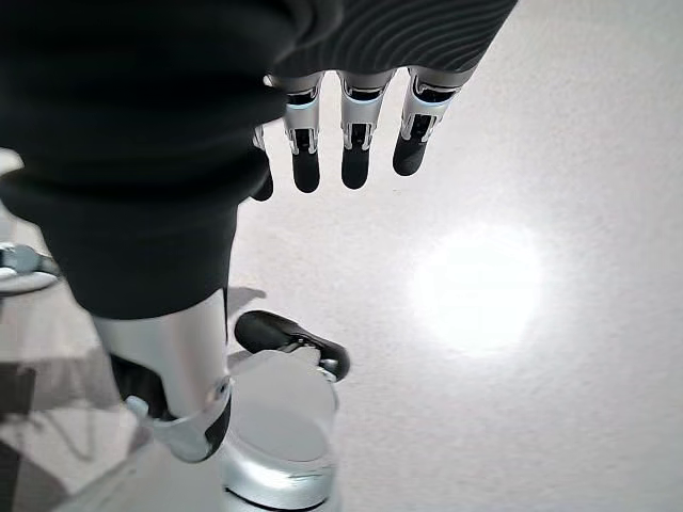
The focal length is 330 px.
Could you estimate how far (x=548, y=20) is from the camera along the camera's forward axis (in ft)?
2.106

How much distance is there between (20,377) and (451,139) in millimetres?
912

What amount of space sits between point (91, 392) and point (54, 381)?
7.5 centimetres

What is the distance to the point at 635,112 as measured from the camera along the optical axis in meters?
0.599

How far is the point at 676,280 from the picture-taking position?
544 mm

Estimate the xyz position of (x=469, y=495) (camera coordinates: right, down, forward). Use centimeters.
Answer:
(20.3, 36.2, 50.3)

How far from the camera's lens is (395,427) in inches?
20.84

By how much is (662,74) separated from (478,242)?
488mm

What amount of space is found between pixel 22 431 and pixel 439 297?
2.553ft

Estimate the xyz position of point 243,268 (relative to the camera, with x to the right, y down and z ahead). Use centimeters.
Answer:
(-16.8, 1.8, 59.7)

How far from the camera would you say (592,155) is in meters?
0.591

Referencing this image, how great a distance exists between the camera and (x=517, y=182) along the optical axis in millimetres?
591

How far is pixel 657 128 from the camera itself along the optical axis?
1.939 feet

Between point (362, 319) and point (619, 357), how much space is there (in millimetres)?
416

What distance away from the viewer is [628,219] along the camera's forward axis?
567 millimetres

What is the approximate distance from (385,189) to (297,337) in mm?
310

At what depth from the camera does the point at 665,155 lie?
58.1 centimetres

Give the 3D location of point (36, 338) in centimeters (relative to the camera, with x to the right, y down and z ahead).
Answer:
(-55.9, 14.9, 61.1)
